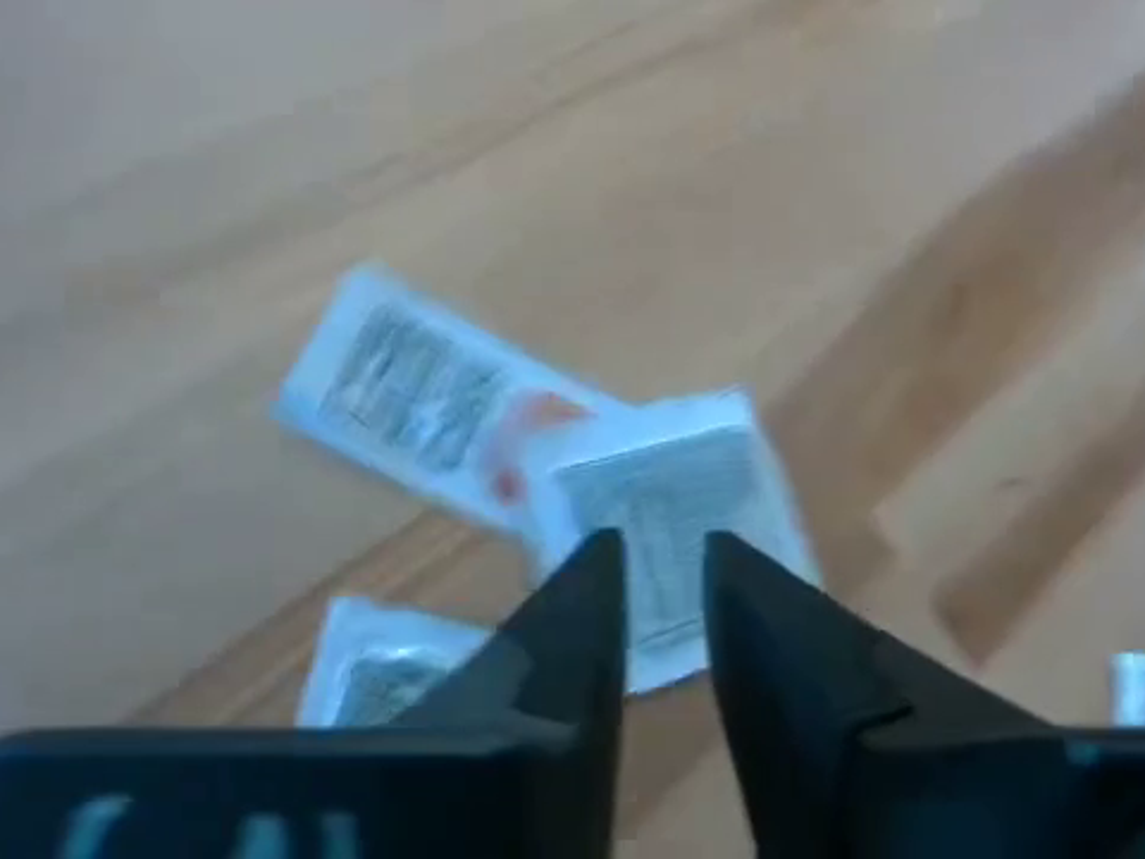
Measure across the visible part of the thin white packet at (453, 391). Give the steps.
Real size ≈ 3.5 cm
Edges: (402, 482), (487, 333)
Size in pixels = √((487 - 402)² + (482 - 333)²) = 172 px
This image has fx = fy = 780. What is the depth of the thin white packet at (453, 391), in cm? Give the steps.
Depth = focal length · real size / size in pixels = 780 · 3.5 / 172 = 15.9 cm
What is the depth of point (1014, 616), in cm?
19.5
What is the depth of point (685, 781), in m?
0.15
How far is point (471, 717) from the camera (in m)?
0.06
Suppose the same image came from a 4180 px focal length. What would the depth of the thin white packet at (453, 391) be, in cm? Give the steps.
Depth = focal length · real size / size in pixels = 4180 · 3.5 / 172 = 85.1 cm
